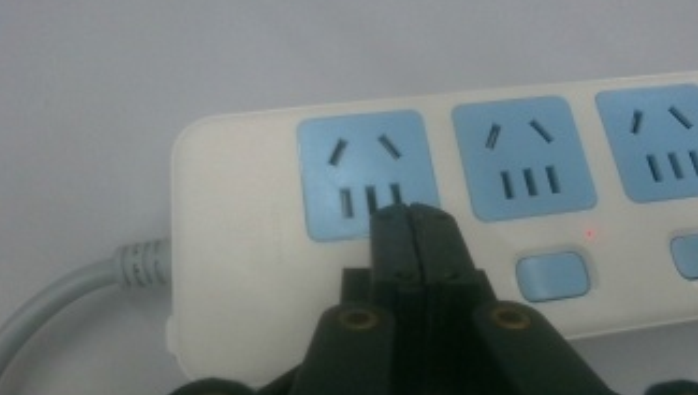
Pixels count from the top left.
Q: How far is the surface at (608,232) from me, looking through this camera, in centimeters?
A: 11.7 centimeters
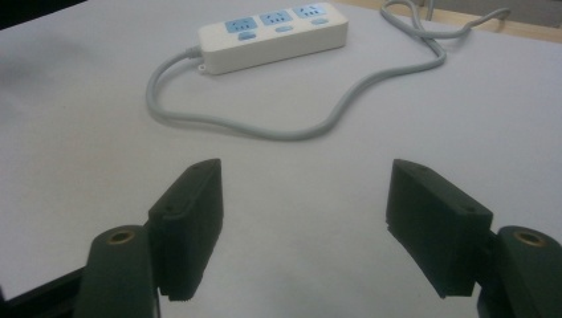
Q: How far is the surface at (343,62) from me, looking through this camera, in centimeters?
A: 31.6 centimeters
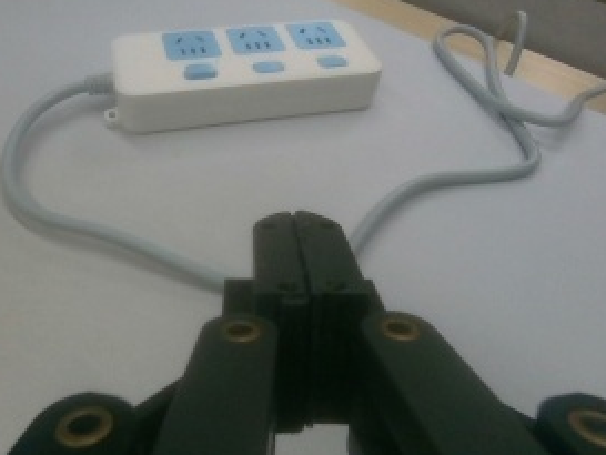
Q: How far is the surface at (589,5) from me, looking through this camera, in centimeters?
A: 202.3 centimeters
